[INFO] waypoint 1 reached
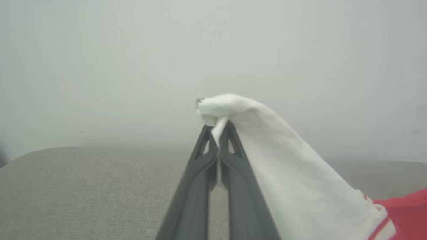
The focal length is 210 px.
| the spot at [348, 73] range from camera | 23.2 inches |
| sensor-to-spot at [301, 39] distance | 21.5 inches |
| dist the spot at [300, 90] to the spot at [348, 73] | 6.0 inches |
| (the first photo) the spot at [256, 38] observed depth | 21.3 inches |
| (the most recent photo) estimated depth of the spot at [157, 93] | 23.9 inches |
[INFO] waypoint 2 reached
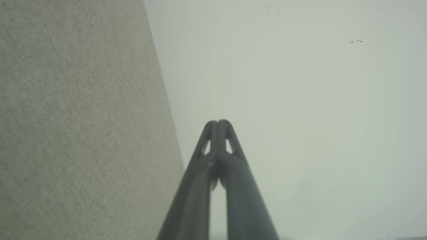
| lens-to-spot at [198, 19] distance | 22.0 inches |
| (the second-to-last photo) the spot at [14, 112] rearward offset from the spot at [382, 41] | 3.5 inches |
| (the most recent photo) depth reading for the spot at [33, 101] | 6.0 inches |
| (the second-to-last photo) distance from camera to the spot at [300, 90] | 24.0 inches |
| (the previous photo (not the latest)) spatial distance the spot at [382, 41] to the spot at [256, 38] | 14.7 inches |
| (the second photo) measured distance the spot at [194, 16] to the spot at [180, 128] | 15.4 inches |
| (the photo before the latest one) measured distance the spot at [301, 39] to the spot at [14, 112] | 33.8 inches |
